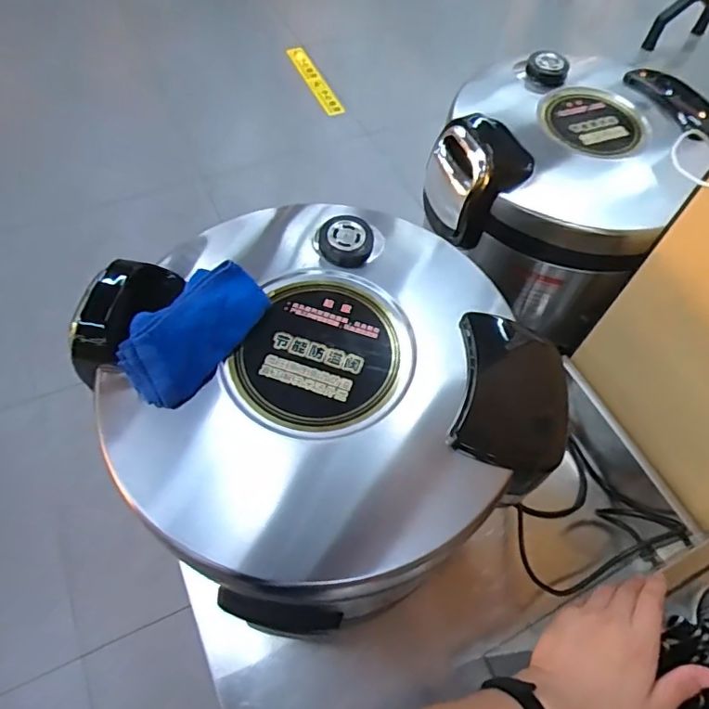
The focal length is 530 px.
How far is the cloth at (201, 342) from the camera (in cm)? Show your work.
Opposite edges: (247, 273), (133, 387)
Physical size: about 15.4 cm
Size in pixels = sqrt((247 - 133)^2 + (387 - 273)^2) = 161 px
Distance from the camera = focal length * physical size / size in pixels = 530 * 15.4 / 161 = 50.7 cm
